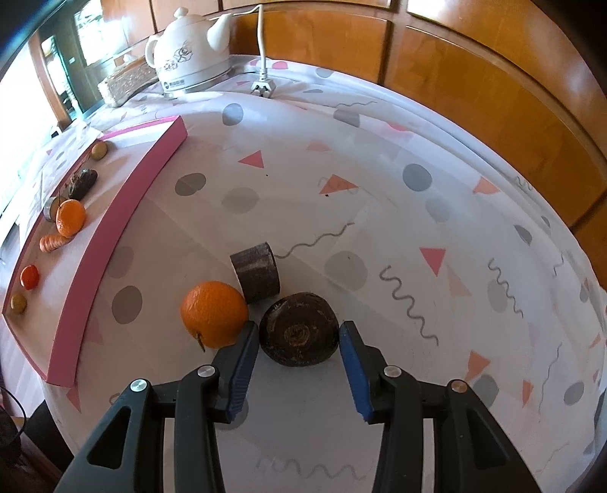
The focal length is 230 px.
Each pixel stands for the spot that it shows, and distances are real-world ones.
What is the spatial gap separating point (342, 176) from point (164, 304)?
18.3 centimetres

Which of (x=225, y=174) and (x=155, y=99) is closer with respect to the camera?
(x=225, y=174)

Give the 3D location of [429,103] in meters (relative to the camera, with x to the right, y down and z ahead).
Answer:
(0.188, -0.232, 0.236)

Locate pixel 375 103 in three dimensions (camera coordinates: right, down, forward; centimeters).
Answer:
(10.6, -22.1, 25.1)

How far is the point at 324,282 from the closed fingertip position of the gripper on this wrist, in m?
0.041

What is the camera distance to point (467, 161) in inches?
8.14

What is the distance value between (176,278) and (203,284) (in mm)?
46

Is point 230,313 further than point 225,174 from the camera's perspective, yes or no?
No

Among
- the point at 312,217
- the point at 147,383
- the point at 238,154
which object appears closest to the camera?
the point at 147,383

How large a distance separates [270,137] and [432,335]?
24.0cm

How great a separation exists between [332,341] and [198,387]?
0.071 metres

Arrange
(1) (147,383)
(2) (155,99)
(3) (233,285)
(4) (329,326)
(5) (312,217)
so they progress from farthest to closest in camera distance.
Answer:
(2) (155,99), (5) (312,217), (3) (233,285), (4) (329,326), (1) (147,383)

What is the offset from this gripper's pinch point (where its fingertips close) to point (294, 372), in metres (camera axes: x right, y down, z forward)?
(-0.004, 0.029, 0.001)

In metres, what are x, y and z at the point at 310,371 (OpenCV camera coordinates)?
(0.008, 0.065, 0.131)

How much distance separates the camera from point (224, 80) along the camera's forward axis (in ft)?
1.085

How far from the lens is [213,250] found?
0.164 m

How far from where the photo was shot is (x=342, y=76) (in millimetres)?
268

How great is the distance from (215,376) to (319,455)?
0.093 m

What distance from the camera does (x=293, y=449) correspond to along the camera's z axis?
0.353 ft

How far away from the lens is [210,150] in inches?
8.46

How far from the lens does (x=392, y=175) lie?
20.3cm

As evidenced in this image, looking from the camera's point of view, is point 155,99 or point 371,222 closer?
point 371,222

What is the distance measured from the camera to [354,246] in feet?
0.561

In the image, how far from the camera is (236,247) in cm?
16.6

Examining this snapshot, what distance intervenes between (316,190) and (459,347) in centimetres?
17.2

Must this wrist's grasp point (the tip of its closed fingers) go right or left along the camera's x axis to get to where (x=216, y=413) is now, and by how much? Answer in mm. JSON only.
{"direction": "left", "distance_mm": 27}

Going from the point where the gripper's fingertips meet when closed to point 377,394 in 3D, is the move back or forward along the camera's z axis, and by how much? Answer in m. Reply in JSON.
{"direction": "back", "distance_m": 0.061}
